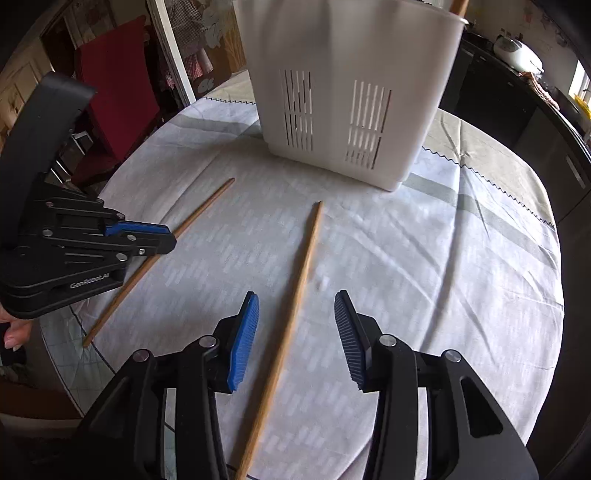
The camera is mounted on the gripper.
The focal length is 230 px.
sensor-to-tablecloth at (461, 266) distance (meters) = 0.15
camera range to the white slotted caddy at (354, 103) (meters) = 0.12
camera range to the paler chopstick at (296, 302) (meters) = 0.15
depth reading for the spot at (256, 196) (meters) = 0.19
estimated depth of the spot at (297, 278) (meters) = 0.16
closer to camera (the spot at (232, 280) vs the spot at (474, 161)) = spot at (232, 280)
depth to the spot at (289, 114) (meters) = 0.16
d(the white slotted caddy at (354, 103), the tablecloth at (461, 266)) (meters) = 0.15
